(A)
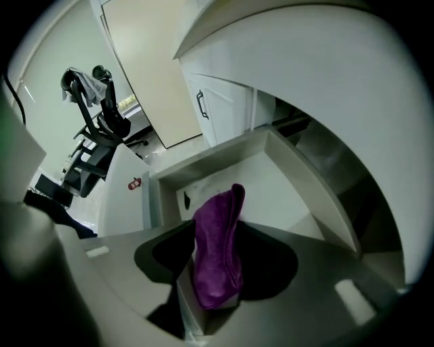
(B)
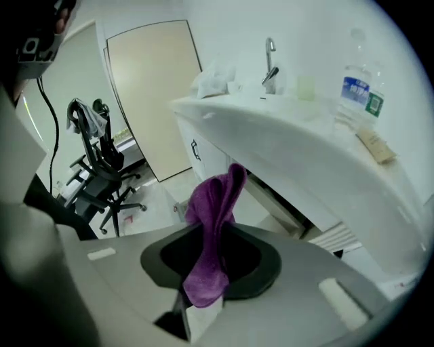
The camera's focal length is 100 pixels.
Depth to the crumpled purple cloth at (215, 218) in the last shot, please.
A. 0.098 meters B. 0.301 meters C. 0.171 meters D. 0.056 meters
A.

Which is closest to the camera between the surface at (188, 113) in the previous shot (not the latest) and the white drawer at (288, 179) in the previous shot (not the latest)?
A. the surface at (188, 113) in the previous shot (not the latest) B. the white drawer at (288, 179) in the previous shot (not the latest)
B.

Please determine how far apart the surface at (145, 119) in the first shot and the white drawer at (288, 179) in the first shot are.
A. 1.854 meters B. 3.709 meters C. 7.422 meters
A.

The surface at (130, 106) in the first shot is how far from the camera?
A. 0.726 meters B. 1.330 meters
B.

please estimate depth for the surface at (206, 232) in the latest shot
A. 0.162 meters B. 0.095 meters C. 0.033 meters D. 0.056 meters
B.

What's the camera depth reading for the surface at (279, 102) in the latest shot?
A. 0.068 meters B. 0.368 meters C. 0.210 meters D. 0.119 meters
B.

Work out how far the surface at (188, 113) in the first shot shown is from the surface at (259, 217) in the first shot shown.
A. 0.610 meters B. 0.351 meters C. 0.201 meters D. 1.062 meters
D.

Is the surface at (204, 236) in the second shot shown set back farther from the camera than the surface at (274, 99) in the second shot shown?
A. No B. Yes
A.

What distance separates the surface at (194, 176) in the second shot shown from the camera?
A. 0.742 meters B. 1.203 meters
B.

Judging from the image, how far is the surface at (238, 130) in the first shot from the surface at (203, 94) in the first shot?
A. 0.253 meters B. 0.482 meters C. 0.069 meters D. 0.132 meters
A.

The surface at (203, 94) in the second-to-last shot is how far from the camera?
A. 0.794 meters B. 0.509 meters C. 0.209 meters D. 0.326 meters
D.

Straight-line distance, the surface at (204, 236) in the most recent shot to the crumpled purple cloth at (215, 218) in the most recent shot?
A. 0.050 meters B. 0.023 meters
B.

